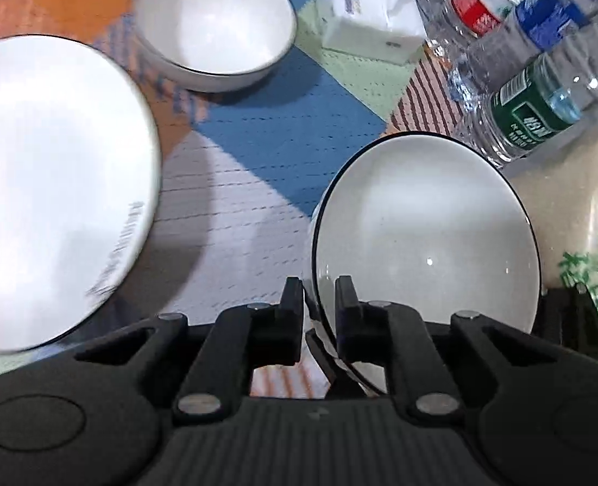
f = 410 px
From where the picture was taken, the spot at pixel 509,388 is about 6.3 centimeters away.
Measured from the camera, the spot at pixel 336,142 is 32.2 centimeters away.
The spot at pixel 571,117 sits 25.1 centimeters from the camera.
The estimated depth of the spot at pixel 240,189 from the camera is 28.5 centimeters.
